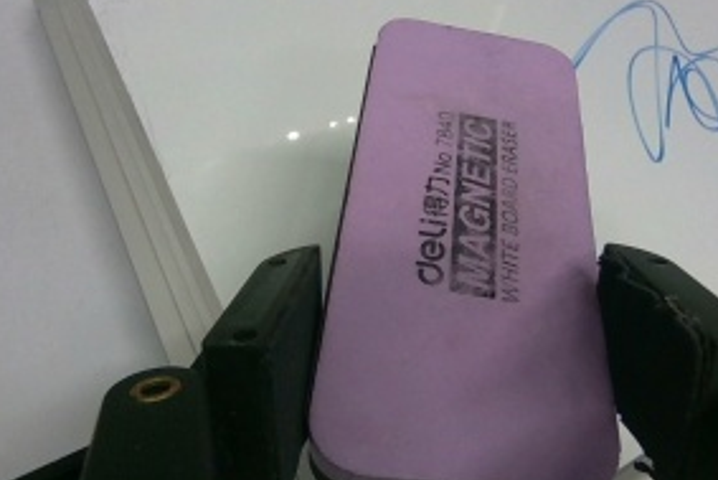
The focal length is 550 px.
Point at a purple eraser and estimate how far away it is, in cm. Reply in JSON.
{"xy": [465, 417], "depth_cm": 8.3}
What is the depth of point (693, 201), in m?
0.204
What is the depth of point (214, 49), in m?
0.203
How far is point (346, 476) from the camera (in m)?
0.078
